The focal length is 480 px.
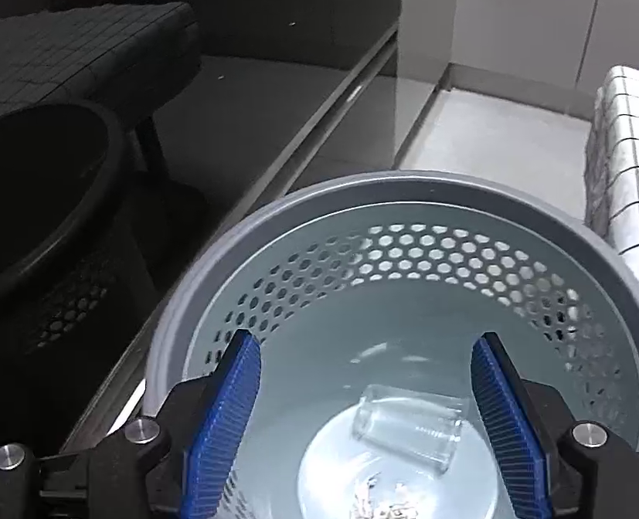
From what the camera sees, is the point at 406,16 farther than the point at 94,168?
Yes

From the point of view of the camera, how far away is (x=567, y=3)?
898 mm

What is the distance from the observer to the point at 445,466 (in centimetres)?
36.6

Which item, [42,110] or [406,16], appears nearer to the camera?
[42,110]

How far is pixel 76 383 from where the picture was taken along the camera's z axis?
0.264m

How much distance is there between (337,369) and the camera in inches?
14.69

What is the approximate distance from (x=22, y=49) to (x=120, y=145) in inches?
3.58

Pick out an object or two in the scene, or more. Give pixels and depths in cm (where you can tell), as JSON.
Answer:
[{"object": "clear plastic cup", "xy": [409, 426]}, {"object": "perforated grey waste bin", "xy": [637, 323], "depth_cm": 21.0}]

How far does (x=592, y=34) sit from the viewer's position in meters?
0.921

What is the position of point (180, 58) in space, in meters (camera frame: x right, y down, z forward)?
(-0.091, -0.125, 0.272)

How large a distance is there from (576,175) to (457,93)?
0.413 meters

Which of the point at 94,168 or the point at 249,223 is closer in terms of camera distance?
the point at 94,168

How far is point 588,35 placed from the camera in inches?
36.63

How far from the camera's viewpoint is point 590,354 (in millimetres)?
250

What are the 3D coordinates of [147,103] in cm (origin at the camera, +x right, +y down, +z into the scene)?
(-10.5, -9.2, 26.2)

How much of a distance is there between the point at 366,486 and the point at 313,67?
0.392 metres

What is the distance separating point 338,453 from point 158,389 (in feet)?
0.699

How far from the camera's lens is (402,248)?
0.326 meters
